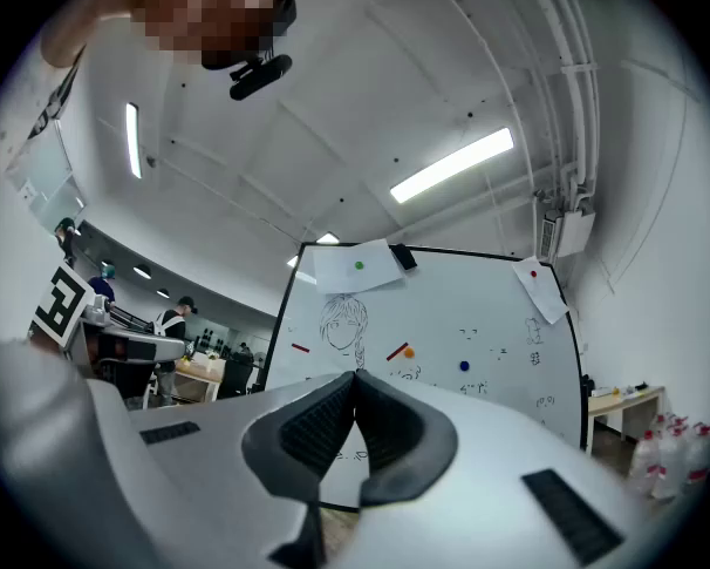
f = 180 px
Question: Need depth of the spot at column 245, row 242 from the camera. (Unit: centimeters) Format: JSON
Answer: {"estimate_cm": 349.5}

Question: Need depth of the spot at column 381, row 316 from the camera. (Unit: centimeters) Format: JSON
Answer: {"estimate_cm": 55.7}

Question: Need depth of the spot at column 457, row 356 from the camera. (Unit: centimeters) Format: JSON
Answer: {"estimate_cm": 47.3}

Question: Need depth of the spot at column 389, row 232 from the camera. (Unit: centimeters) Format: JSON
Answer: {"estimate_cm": 317.0}

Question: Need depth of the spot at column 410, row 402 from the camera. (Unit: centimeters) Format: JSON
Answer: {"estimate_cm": 6.9}

